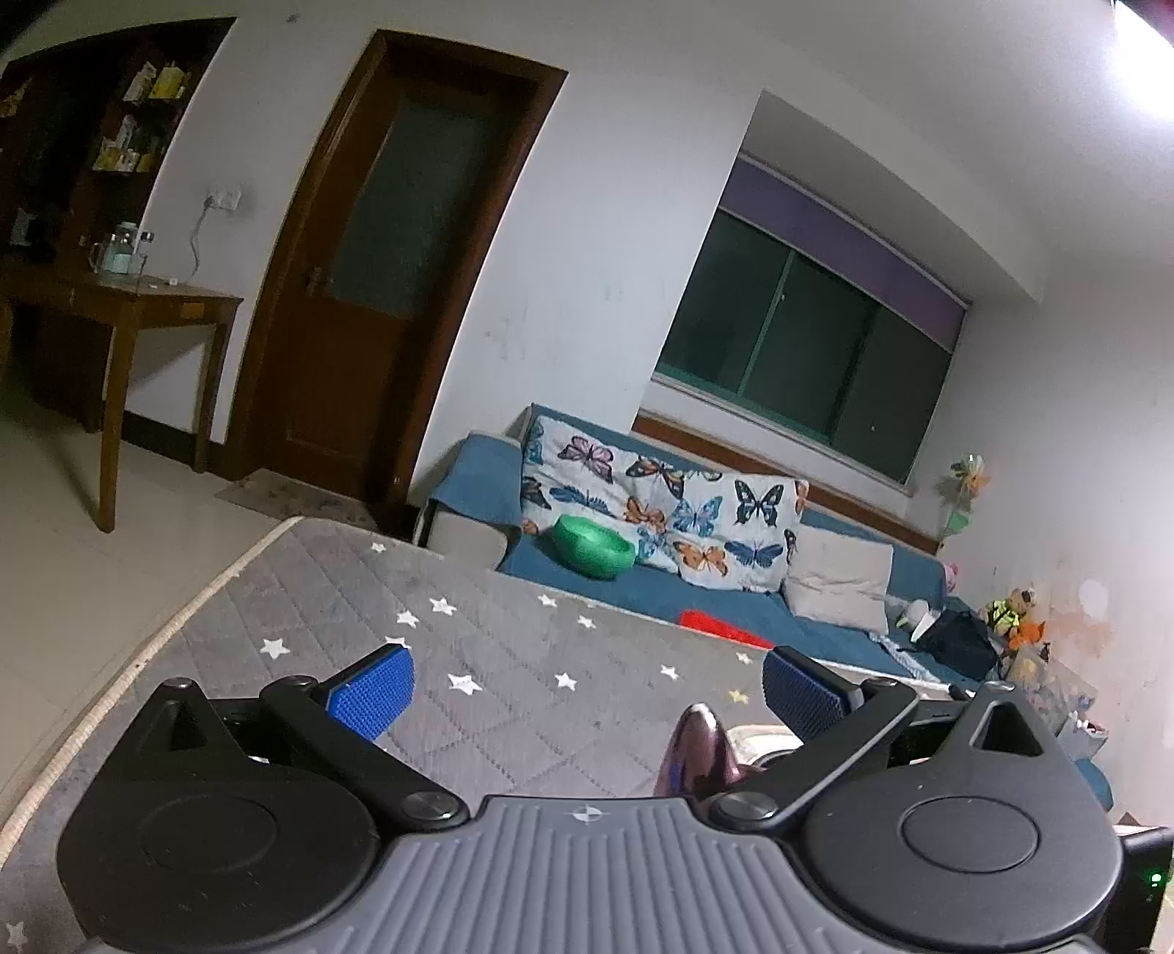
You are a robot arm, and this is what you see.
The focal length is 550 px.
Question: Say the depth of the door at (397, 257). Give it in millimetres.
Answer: 2106mm

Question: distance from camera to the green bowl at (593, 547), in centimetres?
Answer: 159.2cm

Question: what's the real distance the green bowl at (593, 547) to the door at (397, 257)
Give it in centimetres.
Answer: 158.7cm

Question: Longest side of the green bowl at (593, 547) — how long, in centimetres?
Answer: 27.0cm

